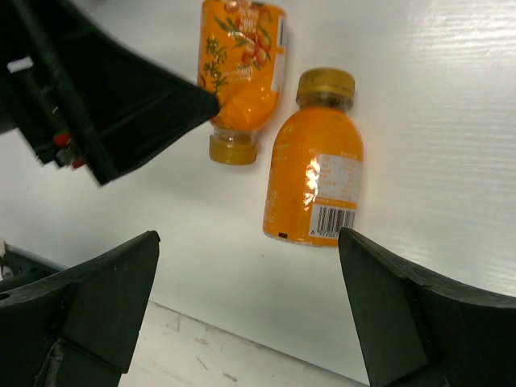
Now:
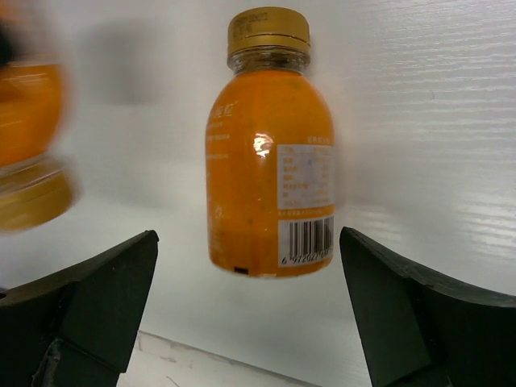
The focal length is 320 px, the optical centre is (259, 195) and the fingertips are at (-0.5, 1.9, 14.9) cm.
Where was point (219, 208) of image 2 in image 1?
[275, 192]
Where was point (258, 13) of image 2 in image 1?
[320, 70]
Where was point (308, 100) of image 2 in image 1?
[345, 129]
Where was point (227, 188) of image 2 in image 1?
[282, 179]
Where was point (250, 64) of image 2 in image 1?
[310, 103]
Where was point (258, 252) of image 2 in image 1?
[296, 224]
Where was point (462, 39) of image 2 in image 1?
[464, 101]
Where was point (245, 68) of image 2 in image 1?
[306, 105]
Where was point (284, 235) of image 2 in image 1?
[315, 214]
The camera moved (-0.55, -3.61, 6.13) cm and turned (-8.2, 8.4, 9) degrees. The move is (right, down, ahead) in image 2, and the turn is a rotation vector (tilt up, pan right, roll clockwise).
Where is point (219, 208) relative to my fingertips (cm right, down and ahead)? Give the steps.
Match in image 1: (275, 192)
Lens distortion: small
With the camera's turn undone = (275, 192) rotated by (8.2, -8.4, -9) degrees = (224, 147)
Shift in y = 147 - 208 = -61 px
Pixels from centre = 147 - 195 = -48 px
Depth = (focal length · move down - pixels from centre · move ahead) / shift = (320 · (-3.61) - (-48) · 6.13) / (-61) = (-1155.2 - (-294.24)) / (-61) = -860.96 / (-61) = 14.1 cm
Right of the camera = (x - centre x) · depth / focal length = (219 - 259) · 14.1 / 320 = -1.8 cm
Down from the camera = (y - centre y) · depth / focal length = (208 - 195) · 14.1 / 320 = 0.6 cm
From the fingertips = (right, down, depth) - fingertips = (-1.8, 0.6, 14.1) - (-0.5, 1.9, 14.9) = (-1.3, -1.3, -0.8) cm
If I closed now, would that point be between the fingertips? maybe
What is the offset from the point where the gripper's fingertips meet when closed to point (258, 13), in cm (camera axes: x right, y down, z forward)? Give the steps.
Match in image 1: (320, 70)
Lens distortion: small
With the camera's turn undone = (320, 70) rotated by (8.2, -8.4, -9) degrees = (250, 11)
Shift in x = 250 - 258 = -8 px, too small to triangulate
Depth ≈ 13.9 cm
Right of the camera = (x - centre x) · depth / focal length = (258 - 259) · 13.9 / 320 = 0.0 cm
Down from the camera = (y - centre y) · depth / focal length = (13 - 195) · 13.9 / 320 = -7.9 cm
From the fingertips = (right, down, depth) - fingertips = (0.0, -7.9, 13.9) - (-0.5, 1.9, 14.9) = (0.5, -9.8, -1.0) cm
If I closed now, would that point be between the fingertips? no
